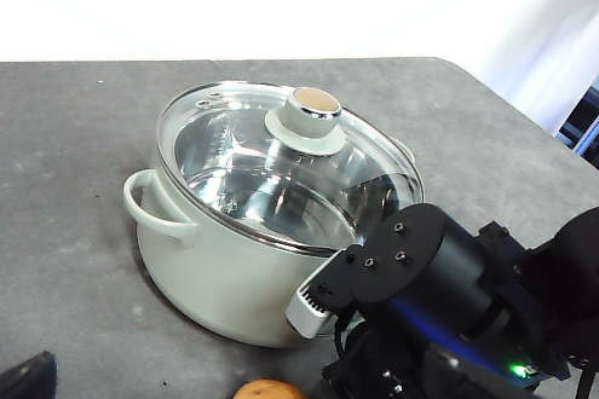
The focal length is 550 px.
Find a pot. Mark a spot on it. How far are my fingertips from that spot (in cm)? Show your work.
Where the fingertips would meet: pixel (240, 366), depth ≈ 13.3 cm
Pot: pixel (295, 161), depth ≈ 44.0 cm
Forward = object depth - fingertip depth = 44.0 - 13.3 = 30.7 cm
Right of the fingertips ≈ 4.4 cm
Down from the fingertips ≈ -10.3 cm
Straight-line distance = √(forward² + right² + down²) = √(30.7² + 4.4² + (-10.3)²) = 32.7 cm
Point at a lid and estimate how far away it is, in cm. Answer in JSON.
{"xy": [298, 134], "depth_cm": 43.8}
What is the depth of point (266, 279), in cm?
40.5
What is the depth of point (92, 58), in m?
0.791
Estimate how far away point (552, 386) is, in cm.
54.4
